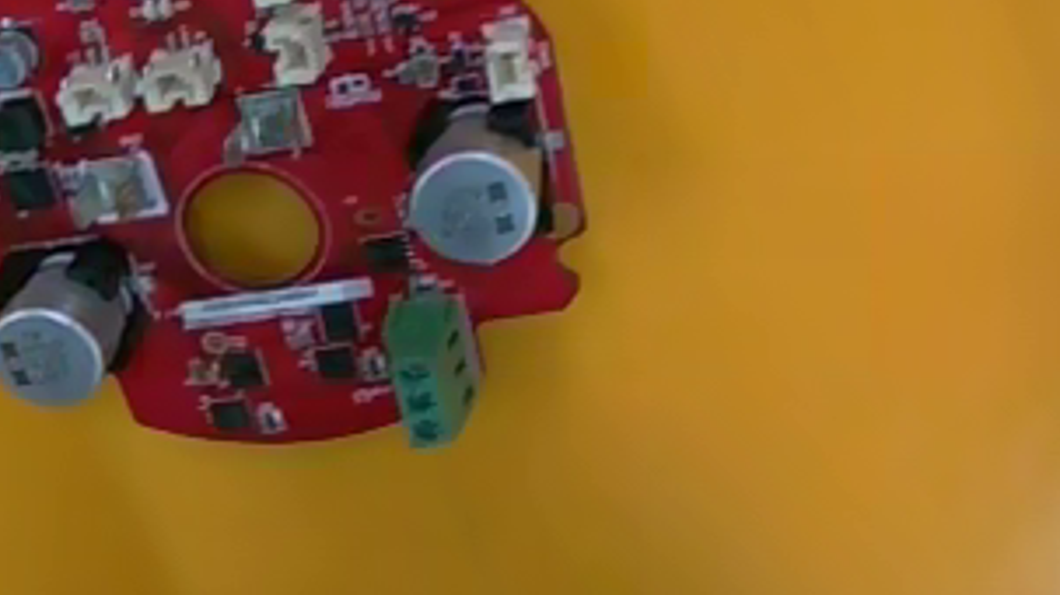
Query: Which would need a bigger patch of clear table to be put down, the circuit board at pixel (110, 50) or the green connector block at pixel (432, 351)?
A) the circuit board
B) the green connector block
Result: A)
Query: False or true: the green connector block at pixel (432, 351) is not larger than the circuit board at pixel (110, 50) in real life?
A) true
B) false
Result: A)
